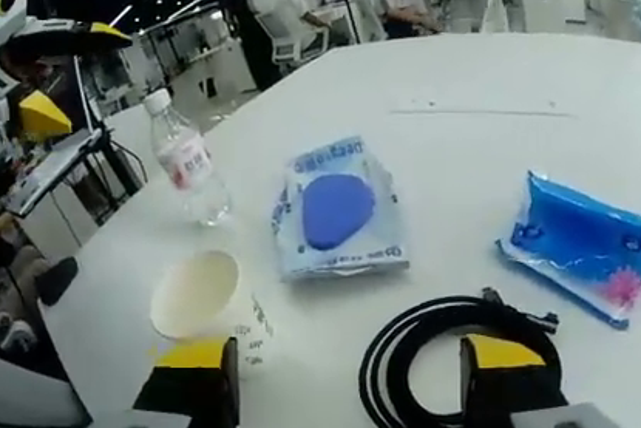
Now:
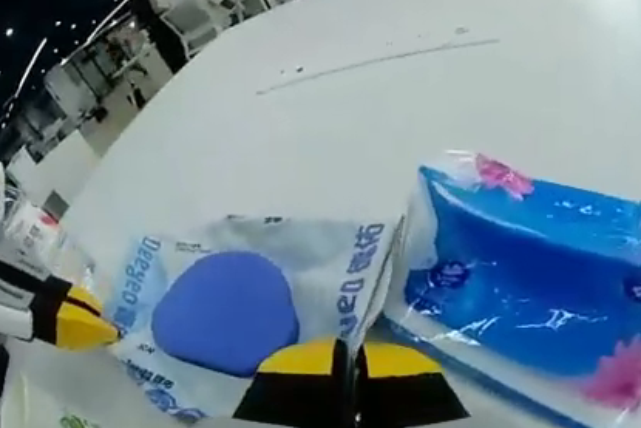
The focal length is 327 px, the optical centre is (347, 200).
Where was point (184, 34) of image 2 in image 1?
[275, 39]
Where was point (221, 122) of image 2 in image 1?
[359, 126]
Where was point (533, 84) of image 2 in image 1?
[589, 150]
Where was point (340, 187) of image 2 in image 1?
[468, 185]
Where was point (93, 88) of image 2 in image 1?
[163, 66]
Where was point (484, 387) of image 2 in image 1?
[552, 289]
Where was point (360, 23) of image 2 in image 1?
[470, 79]
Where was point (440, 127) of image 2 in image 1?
[531, 164]
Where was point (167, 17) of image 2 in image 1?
[261, 19]
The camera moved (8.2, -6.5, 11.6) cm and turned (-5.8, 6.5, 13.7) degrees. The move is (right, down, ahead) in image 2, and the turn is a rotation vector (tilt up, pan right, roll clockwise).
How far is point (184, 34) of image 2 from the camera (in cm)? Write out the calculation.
Same point in image 1: (275, 39)
Lens distortion: too large to triangulate
Depth by eye ≈ 238.2 cm
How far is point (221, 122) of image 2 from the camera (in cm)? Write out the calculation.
Same point in image 1: (359, 126)
Lens distortion: too large to triangulate
Depth by eye ≈ 36.9 cm
